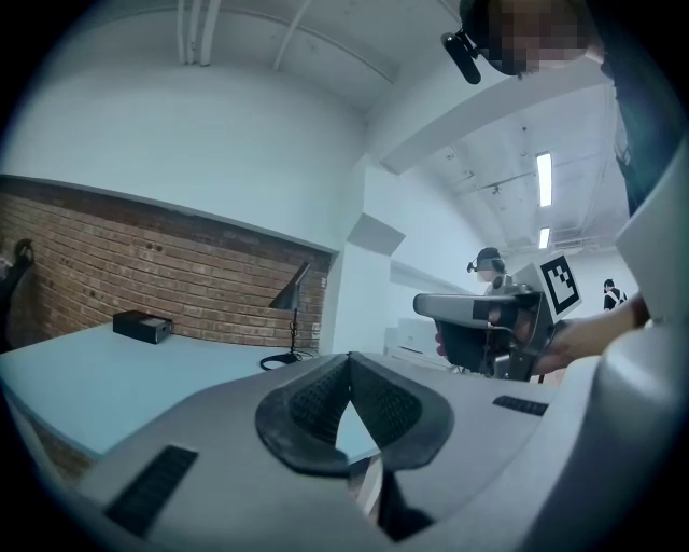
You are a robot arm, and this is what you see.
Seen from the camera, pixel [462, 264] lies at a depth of 2130 mm.
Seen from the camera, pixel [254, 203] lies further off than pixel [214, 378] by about 389 mm.
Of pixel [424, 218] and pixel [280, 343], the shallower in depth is pixel [280, 343].
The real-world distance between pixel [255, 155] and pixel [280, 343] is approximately 1185 mm.
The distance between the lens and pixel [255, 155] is 805 mm.
